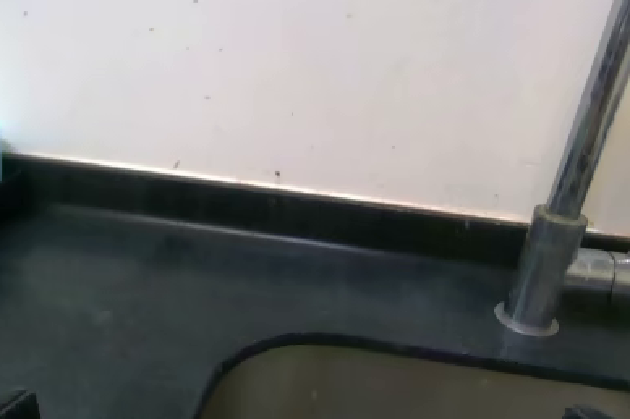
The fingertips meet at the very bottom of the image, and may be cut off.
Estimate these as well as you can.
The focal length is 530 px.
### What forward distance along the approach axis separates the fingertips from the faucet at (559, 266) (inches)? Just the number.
10.1

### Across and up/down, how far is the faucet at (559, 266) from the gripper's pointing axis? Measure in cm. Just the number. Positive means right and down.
(+17.8, +11.9)

